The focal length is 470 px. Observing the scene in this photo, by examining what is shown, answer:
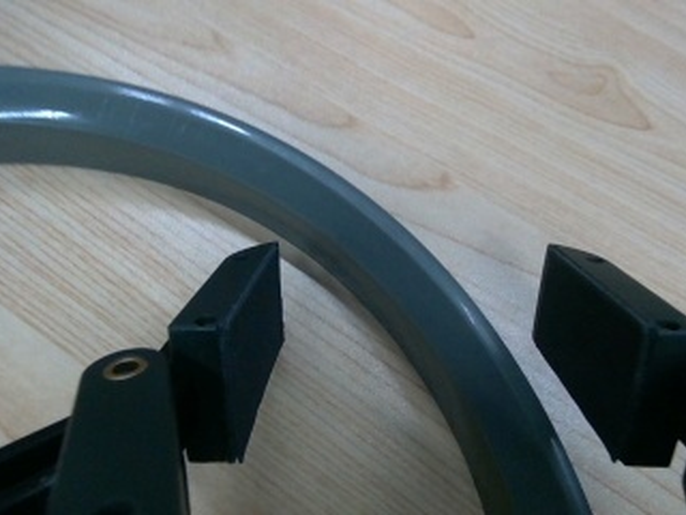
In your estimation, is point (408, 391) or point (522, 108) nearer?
point (408, 391)

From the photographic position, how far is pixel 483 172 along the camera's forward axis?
0.139 meters

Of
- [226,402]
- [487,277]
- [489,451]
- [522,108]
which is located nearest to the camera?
[226,402]

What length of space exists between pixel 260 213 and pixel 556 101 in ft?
0.347

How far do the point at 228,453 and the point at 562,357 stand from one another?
0.205ft

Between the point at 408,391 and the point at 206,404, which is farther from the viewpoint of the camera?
the point at 408,391

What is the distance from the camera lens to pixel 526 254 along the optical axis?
0.130m

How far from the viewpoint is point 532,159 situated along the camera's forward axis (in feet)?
0.467

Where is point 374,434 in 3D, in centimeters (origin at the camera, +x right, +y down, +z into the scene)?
(0.7, 4.1, 10.8)

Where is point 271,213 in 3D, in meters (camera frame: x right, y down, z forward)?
(-0.018, -0.011, 0.119)

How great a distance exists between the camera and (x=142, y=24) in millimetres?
148

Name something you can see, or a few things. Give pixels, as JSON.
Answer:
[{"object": "grey ring", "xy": [339, 215]}]

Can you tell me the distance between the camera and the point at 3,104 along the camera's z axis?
4.43 inches

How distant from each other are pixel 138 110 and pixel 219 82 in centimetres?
3.4

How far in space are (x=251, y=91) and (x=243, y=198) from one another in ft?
0.138

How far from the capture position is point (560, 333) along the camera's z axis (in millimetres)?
87

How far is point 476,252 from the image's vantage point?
5.06 inches

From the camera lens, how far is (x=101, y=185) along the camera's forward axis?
126mm
